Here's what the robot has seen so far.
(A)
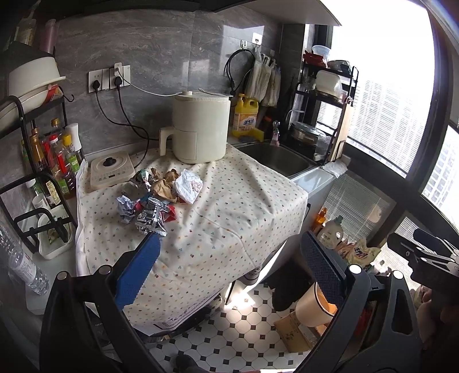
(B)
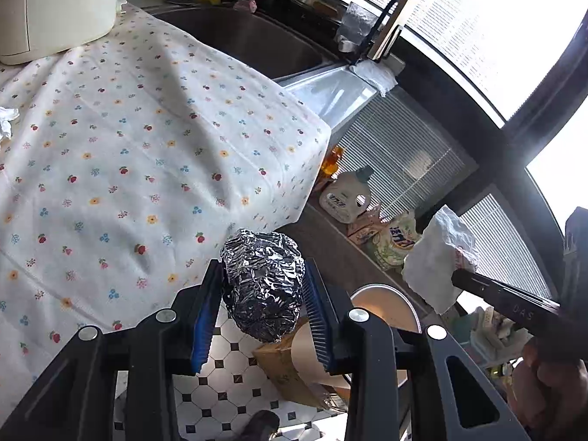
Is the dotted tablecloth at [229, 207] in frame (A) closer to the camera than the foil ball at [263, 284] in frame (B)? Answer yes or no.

no

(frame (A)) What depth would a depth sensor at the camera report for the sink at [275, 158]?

97 centimeters

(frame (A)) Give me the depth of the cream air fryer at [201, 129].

59 centimeters

